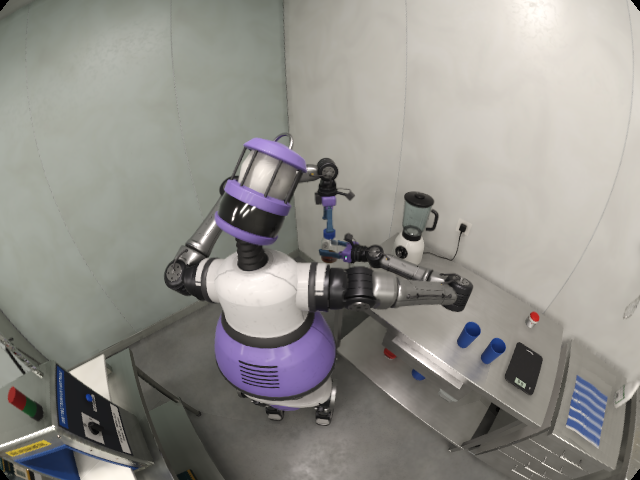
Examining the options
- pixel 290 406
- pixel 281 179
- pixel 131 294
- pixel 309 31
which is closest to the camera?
pixel 281 179

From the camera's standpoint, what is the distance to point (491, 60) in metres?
0.608

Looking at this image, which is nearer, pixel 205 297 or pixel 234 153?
pixel 205 297

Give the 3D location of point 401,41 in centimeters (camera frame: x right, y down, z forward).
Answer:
(41.8, -101.8, 86.3)

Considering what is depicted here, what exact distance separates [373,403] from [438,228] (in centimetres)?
124.4

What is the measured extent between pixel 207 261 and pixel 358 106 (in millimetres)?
1235

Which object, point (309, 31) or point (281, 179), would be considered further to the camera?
point (309, 31)

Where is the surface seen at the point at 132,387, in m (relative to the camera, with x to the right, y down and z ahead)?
(-0.771, 0.606, 0.620)

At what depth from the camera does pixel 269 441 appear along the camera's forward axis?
1.127m

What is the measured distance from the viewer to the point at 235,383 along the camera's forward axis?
60.0 cm

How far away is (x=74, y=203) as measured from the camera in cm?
95.5

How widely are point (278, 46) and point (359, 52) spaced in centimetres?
80.6

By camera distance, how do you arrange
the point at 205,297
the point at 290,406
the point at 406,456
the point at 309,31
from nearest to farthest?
the point at 205,297
the point at 290,406
the point at 406,456
the point at 309,31

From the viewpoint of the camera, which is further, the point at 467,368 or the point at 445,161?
the point at 445,161

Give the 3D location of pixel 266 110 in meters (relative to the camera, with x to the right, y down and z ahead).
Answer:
(-0.430, -1.041, 1.677)

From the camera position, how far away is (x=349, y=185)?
1.641m

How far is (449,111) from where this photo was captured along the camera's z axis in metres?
0.890

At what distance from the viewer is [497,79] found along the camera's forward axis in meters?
0.636

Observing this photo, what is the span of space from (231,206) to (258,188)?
6.2cm

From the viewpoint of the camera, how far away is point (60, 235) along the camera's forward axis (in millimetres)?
927

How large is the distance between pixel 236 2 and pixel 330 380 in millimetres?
2418

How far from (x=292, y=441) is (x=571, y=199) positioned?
2002 millimetres

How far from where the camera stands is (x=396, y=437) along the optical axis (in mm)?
1118
